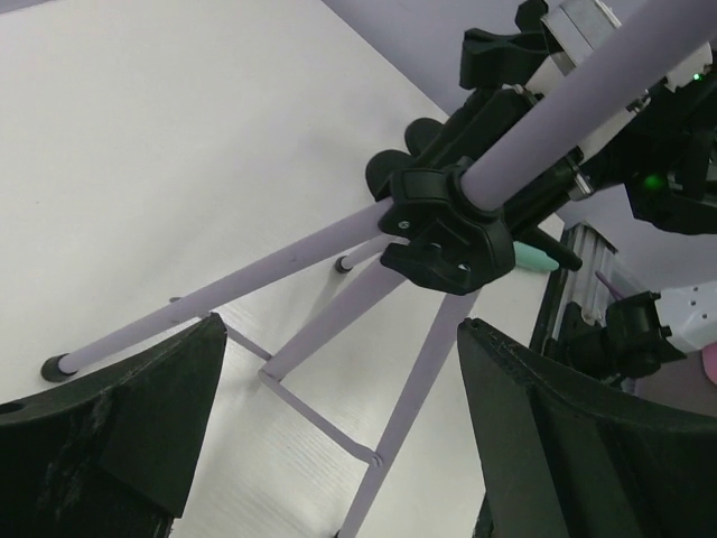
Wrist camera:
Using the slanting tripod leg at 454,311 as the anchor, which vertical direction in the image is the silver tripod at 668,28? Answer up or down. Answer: Up.
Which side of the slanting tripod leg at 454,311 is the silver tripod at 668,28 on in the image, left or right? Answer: Right.
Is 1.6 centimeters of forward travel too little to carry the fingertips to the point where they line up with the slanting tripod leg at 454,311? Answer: Yes.
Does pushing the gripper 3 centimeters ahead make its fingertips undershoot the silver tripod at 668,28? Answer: Yes.
